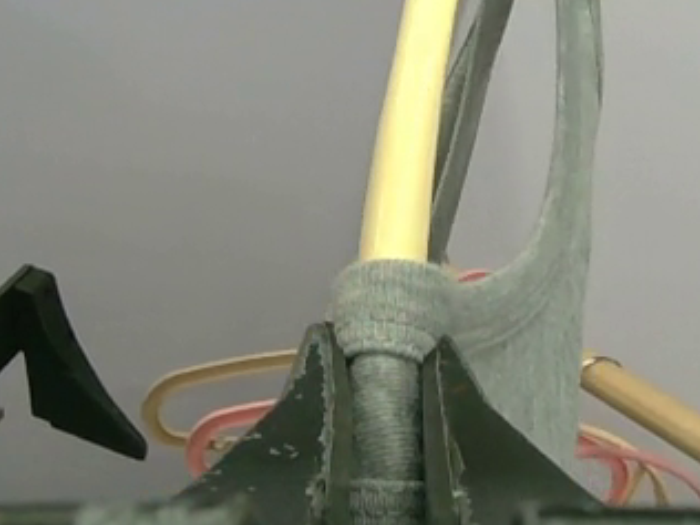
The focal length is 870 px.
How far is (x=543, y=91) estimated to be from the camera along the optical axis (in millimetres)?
984

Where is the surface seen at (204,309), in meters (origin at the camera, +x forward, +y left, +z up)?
(1.089, 0.178, -0.057)

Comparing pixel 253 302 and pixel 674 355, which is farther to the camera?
pixel 253 302

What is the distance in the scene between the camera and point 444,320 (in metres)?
0.14

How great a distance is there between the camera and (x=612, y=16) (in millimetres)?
913

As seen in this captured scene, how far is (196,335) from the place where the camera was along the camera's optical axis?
43.22 inches

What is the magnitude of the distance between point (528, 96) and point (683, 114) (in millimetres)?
206

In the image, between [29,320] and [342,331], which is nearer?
[342,331]

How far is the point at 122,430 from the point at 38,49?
0.51 metres

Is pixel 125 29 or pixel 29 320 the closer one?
pixel 29 320

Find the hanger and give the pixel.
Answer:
(430, 69)

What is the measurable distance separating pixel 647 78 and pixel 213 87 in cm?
47.6

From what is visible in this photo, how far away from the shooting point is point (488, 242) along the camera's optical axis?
105.1cm

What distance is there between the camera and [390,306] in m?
0.13

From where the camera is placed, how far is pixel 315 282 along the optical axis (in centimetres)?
117.4

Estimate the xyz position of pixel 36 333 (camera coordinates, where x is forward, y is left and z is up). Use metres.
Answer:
(0.493, 0.173, -0.039)

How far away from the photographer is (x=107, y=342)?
1.03 metres

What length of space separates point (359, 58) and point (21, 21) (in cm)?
40.2
